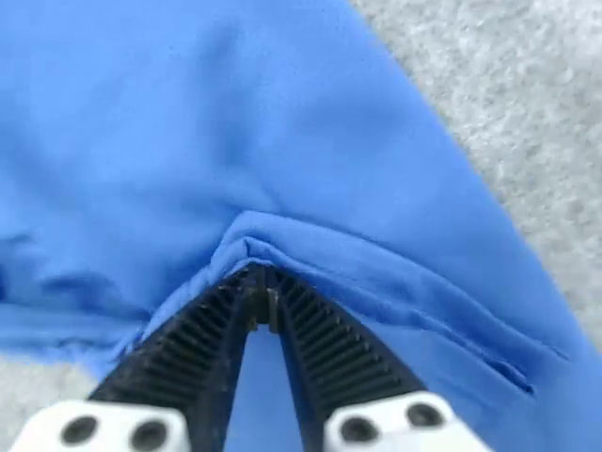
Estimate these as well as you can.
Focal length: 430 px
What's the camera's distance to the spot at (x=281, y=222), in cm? 12.8 cm
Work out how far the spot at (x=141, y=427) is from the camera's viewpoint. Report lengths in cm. 7.2 cm
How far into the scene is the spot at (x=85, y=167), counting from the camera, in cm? 12.0 cm
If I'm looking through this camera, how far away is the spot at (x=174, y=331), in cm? 9.8 cm
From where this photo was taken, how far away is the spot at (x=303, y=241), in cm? 13.0 cm
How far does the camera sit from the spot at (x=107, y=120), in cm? 11.7 cm
